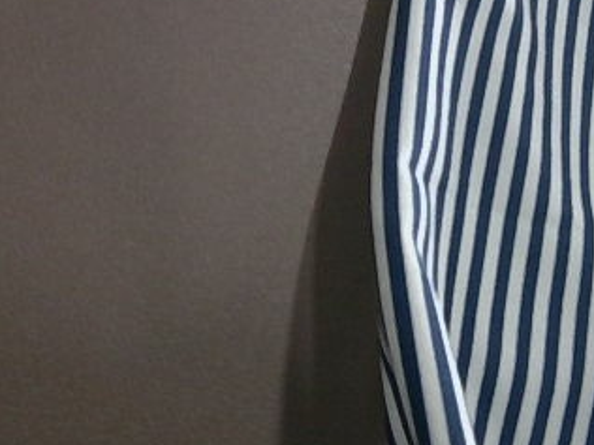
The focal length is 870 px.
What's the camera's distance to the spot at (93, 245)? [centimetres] The spot at (93, 245) sits about 16 centimetres away.
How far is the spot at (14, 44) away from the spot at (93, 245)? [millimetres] My estimate is 39 millimetres.
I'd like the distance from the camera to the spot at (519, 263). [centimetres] Maybe 19 centimetres.
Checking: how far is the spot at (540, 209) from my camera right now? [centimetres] Depth: 19 centimetres.
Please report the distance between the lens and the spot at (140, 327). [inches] Approximately 6 inches.
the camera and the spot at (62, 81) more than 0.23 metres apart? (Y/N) N
